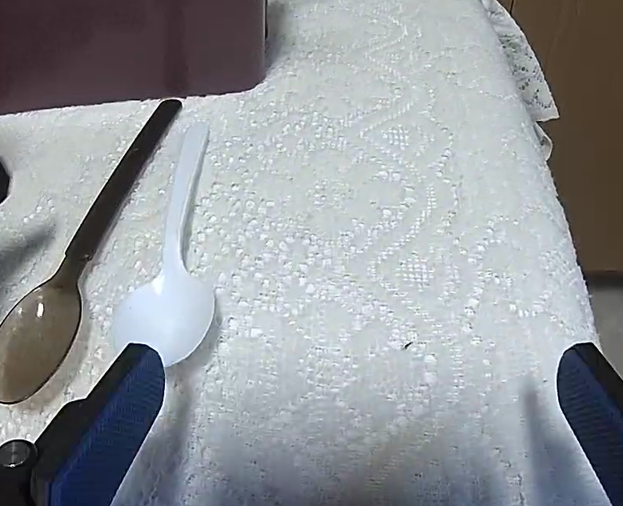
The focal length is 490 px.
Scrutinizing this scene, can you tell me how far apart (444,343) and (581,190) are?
1.677ft

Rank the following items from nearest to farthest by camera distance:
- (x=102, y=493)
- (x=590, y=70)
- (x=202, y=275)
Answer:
(x=102, y=493)
(x=202, y=275)
(x=590, y=70)

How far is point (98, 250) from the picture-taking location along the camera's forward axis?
0.181 meters

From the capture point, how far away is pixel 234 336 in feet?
0.519

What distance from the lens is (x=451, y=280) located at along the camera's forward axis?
0.170 meters

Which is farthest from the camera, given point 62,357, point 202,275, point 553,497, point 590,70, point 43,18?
point 590,70

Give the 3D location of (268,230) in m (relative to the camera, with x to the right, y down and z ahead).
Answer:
(-0.016, -0.008, 0.186)

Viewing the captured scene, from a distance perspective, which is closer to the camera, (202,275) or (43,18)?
(202,275)

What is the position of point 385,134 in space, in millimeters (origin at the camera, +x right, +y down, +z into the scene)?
(34, -55, 222)

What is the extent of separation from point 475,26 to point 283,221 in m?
0.217

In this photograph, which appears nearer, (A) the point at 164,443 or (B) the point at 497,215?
(A) the point at 164,443

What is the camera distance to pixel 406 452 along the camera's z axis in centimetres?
13.3

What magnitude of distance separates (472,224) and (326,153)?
2.81 inches

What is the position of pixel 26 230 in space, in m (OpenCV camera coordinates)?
(-0.123, -0.007, 0.187)

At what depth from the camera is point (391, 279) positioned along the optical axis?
0.172 meters

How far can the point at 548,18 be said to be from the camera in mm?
393

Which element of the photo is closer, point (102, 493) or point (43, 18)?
point (102, 493)

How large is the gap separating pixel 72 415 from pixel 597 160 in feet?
1.955

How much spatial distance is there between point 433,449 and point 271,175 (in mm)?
127

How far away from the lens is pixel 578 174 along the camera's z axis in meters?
0.537

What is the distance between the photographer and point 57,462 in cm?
7.2

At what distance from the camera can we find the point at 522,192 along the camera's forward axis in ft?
0.649

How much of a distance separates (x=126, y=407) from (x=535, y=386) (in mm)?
120
